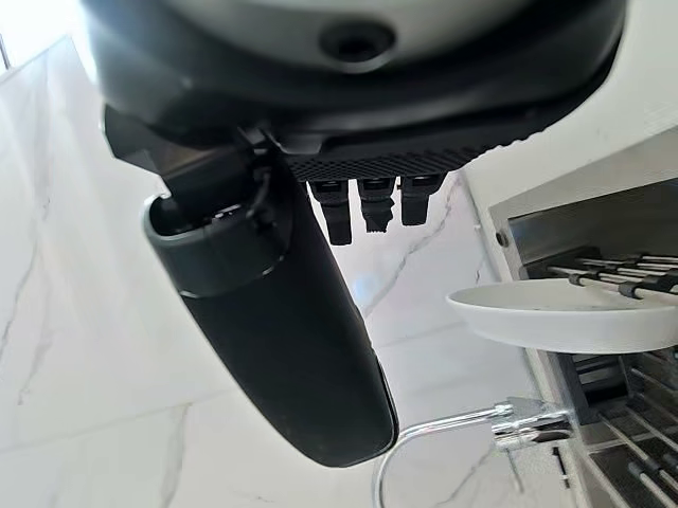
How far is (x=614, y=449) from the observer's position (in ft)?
1.192

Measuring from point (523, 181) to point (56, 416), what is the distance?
3.183ft

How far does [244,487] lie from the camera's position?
1.975ft

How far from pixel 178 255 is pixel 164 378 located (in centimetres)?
68.6

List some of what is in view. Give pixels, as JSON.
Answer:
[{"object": "plate", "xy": [560, 314]}]

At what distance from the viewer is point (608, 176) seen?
0.186 meters

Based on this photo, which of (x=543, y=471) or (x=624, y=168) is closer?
(x=624, y=168)

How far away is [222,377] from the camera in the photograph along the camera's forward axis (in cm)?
59.7

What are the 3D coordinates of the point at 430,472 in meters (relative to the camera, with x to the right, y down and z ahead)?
(0.165, 0.369, 0.560)

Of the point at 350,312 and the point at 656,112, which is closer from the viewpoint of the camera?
the point at 350,312

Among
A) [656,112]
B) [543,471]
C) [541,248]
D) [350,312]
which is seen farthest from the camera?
[543,471]

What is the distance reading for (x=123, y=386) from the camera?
644 mm

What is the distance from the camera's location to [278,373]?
0.068 metres

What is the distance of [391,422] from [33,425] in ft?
3.236

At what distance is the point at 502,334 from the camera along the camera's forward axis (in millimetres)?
240

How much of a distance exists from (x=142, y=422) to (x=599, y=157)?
0.805 m

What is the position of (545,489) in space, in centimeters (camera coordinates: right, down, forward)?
(34.6, 37.6, 52.3)

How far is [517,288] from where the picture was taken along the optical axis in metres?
0.330
